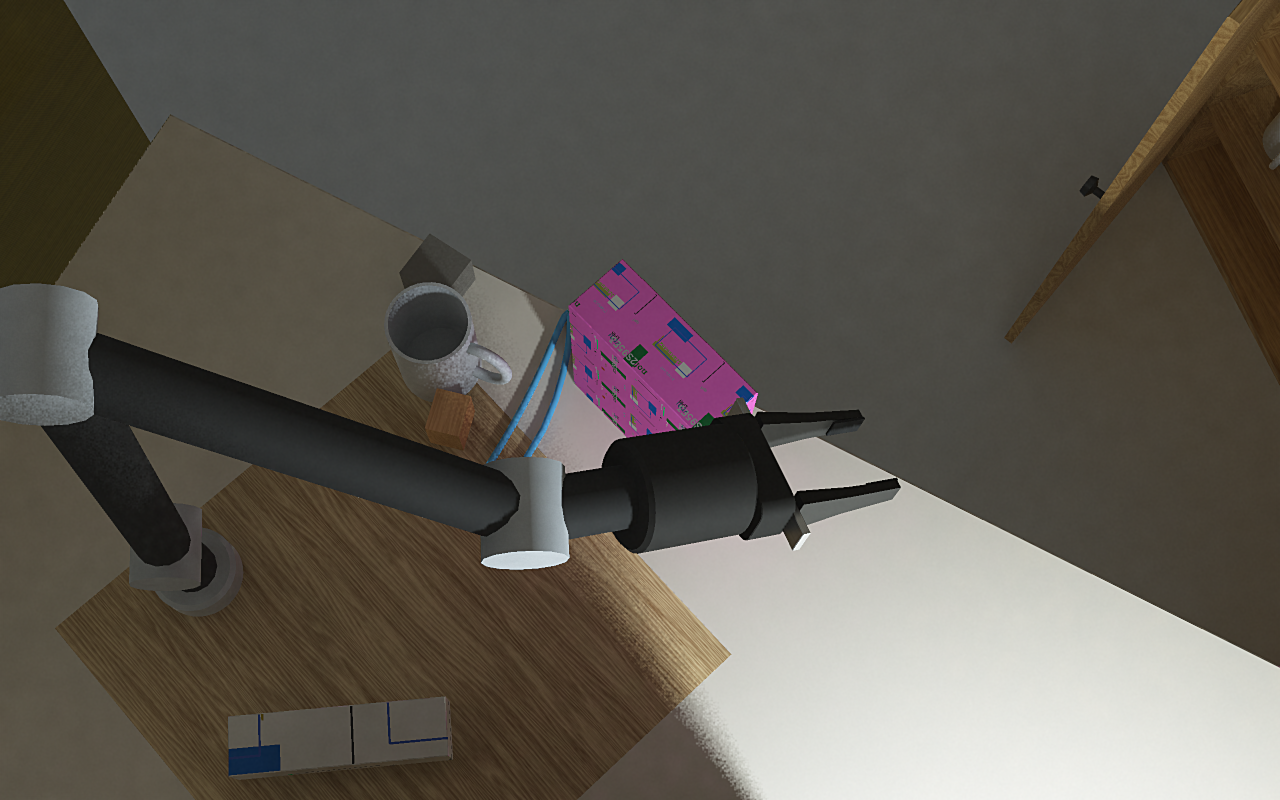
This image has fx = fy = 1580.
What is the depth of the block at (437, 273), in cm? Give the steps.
True size ≈ 5.6 cm
Endpoints: (411, 257), (465, 291)
Size in the image = √((465 − 411)² + (291 − 257)²) = 64 px
Depth = focal length × true size / size in the image = 1580 × 5.6 / 64 = 138.2 cm
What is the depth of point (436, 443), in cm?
138.2
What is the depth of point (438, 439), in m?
1.367
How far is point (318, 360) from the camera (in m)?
1.406
